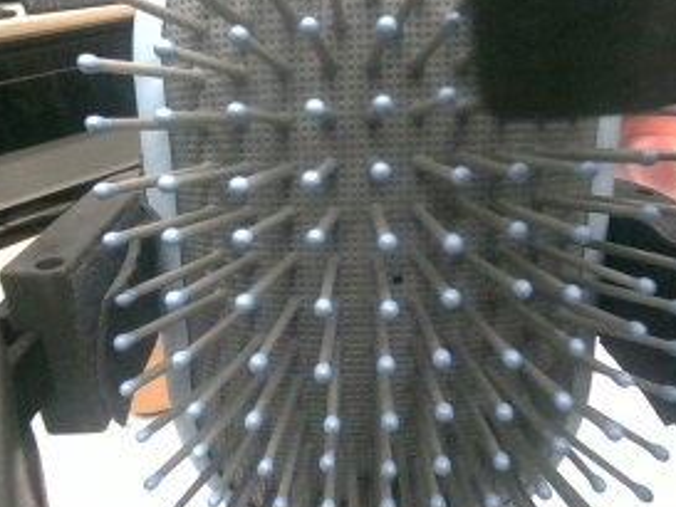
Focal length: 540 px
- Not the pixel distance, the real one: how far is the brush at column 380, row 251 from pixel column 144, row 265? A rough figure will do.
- roughly 36 mm
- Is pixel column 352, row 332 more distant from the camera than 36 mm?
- yes
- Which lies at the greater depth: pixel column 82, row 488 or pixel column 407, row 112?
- pixel column 82, row 488
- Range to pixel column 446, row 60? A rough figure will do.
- roughly 76 mm
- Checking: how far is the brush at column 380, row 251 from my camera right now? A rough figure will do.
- roughly 81 mm
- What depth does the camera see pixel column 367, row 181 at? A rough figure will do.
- roughly 81 mm
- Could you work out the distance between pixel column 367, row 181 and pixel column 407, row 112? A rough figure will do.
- roughly 12 mm
